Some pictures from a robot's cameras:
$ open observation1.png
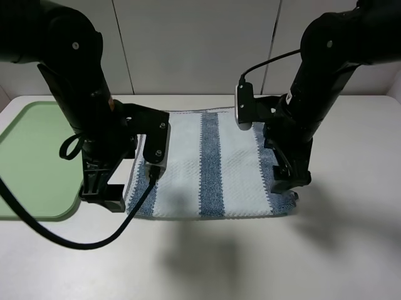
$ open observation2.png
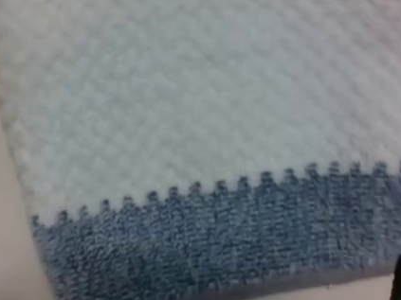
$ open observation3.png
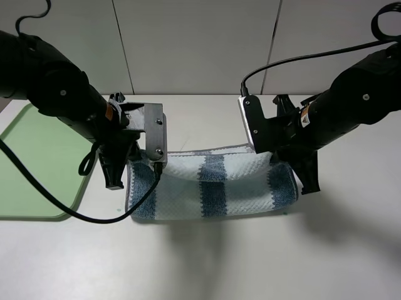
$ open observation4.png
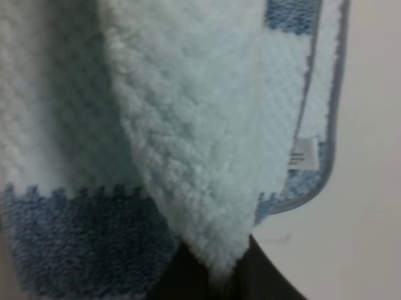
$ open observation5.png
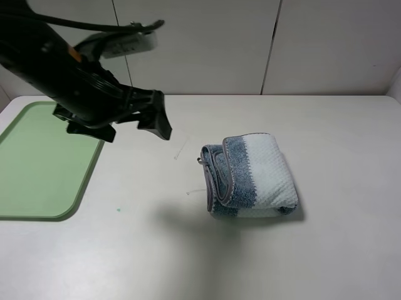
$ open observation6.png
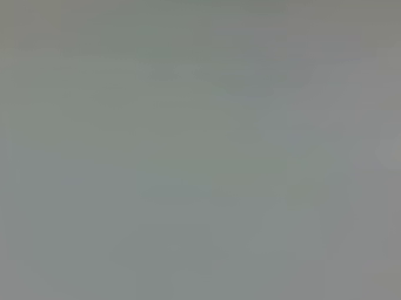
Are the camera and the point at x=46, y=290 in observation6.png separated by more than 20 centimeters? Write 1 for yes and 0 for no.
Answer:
1
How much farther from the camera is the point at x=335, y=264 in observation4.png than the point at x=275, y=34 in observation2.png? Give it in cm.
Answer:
11.4 centimeters.
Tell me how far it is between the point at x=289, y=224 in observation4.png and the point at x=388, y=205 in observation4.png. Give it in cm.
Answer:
9.7 centimeters.
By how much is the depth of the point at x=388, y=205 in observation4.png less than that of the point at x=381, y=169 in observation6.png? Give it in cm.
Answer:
20.0 centimeters.
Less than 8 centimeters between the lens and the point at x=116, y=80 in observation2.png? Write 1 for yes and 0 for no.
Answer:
0
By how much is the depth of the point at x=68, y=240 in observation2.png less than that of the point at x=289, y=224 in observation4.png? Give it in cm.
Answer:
7.0 centimeters.
